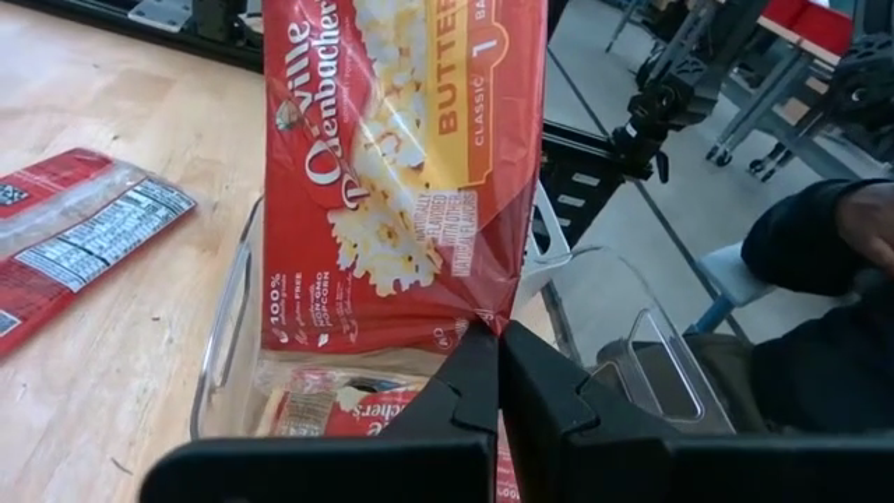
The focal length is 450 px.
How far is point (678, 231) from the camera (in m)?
2.456
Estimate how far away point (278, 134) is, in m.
0.105
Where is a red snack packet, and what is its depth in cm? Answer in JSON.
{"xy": [405, 78], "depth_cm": 10.1}
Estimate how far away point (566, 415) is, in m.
0.062
